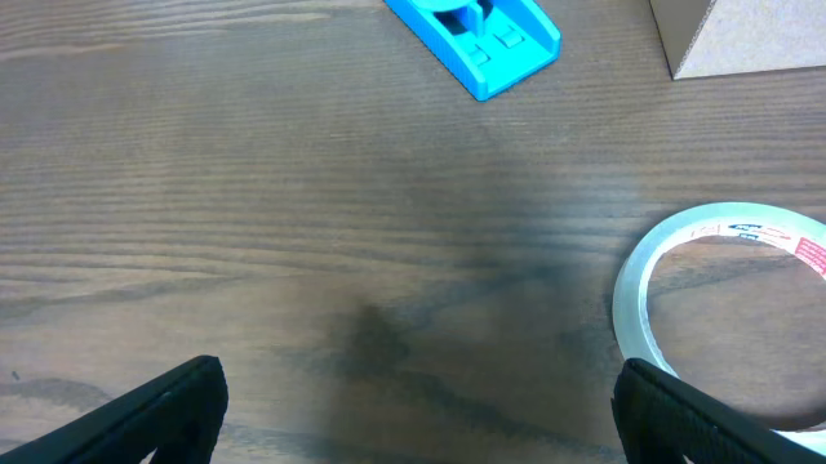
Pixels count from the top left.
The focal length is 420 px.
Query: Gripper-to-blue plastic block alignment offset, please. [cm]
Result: Right: 4.3 cm, up: 6.7 cm.
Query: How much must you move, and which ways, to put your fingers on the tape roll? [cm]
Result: Right: 13.4 cm, up: 0.4 cm, forward: 7.9 cm.
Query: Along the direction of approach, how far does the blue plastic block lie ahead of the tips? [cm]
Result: 18.0 cm.
